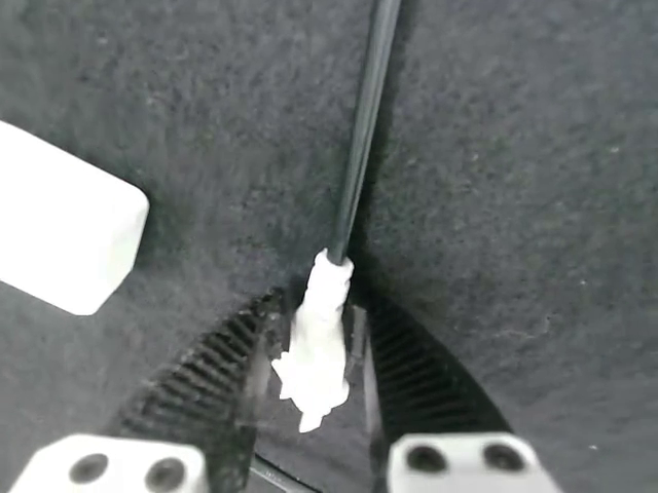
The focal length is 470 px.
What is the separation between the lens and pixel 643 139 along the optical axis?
0.085m

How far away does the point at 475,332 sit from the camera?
121 mm

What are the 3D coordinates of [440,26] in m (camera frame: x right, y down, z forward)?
(0.020, -0.036, 0.079)

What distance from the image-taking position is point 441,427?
0.274 ft

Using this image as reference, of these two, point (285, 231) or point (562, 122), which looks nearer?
point (562, 122)

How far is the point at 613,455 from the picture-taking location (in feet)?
0.473

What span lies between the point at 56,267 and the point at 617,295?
0.128 m

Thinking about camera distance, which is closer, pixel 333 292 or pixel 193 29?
pixel 193 29

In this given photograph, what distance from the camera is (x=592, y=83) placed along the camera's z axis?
0.266ft

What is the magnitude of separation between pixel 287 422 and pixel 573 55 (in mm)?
135

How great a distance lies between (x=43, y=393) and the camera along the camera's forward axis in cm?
17.2

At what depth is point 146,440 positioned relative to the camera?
0.260ft

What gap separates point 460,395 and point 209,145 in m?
0.072

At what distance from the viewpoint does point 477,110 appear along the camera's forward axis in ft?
0.284

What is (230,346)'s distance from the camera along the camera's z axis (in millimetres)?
102

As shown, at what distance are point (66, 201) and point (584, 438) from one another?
0.156m

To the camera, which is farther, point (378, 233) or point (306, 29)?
point (378, 233)

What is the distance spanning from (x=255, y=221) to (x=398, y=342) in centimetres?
4.3

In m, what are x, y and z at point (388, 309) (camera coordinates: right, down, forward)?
(0.016, 0.017, 0.114)

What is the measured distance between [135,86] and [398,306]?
0.250ft

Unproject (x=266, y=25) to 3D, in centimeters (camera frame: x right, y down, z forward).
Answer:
(-1.0, -3.8, 8.3)
